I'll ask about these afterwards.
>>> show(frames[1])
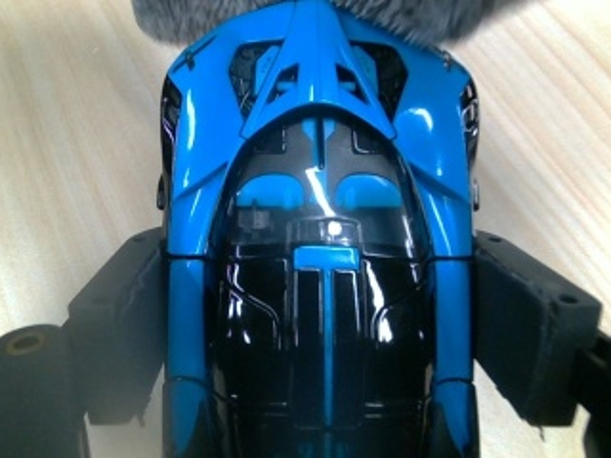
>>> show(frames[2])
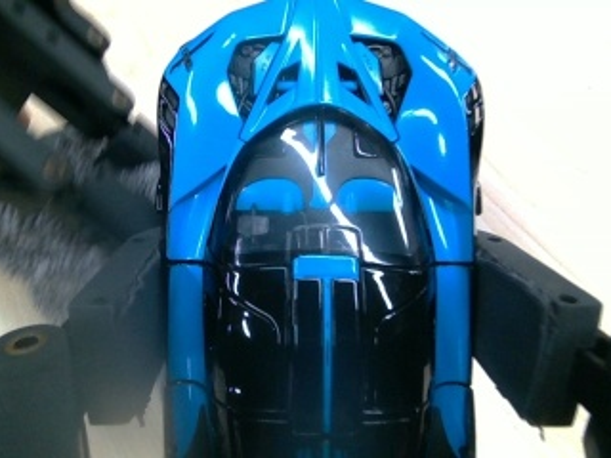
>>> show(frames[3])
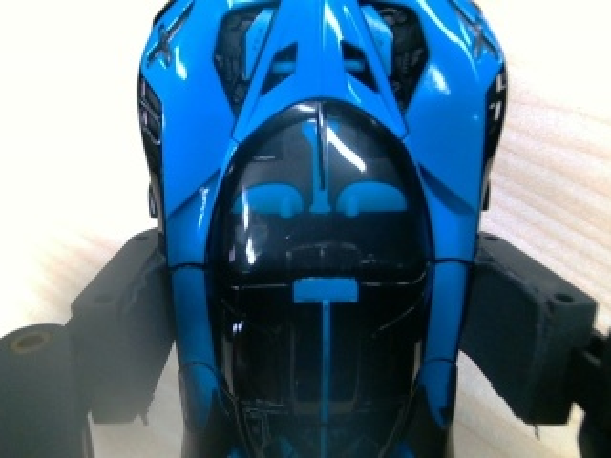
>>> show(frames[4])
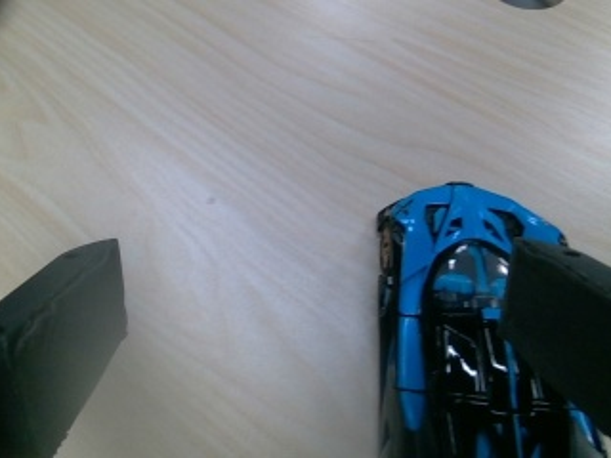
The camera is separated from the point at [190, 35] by 24.1 centimeters.
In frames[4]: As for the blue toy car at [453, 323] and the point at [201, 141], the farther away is the point at [201, 141].
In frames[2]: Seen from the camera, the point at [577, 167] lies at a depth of 22.8 centimeters.
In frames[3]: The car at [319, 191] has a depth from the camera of 7.2 centimeters.
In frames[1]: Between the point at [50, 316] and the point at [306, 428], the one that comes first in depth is the point at [306, 428].
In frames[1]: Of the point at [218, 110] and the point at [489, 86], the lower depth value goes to the point at [218, 110].
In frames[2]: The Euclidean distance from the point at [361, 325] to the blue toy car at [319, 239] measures 1.6 centimeters.
